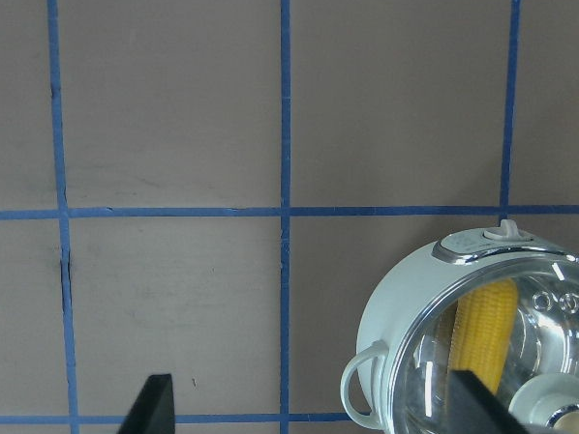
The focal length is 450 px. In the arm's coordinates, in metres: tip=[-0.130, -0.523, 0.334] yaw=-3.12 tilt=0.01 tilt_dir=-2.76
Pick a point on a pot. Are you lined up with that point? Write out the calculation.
Pot: pixel (390, 318)
Spot straight below the gripper: (279, 243)
Gap right in the image ≈ 0.095 m
Gap up in the image ≈ -0.054 m
Image right, in the arm's axes = (cos(yaw), sin(yaw)) = (cos(-3.12), sin(-3.12)) = (-1.000, -0.022)
Image up, in the arm's axes = (-sin(yaw), cos(yaw)) = (0.022, -1.000)
Move = gap right × image right + gap up × image up = 0.095 × (-1.000, -0.022) + (-0.054) × (0.022, -1.000) = (-0.096, 0.052) m
Goal = tip + move = (-0.130, -0.523) + (-0.096, 0.052) = (-0.226, -0.471) m
Length of the move = √((-0.096)² + 0.052²) = 0.109 m
Lined up (within 0.02 m)? 0.109 ≥ 0.02, so no
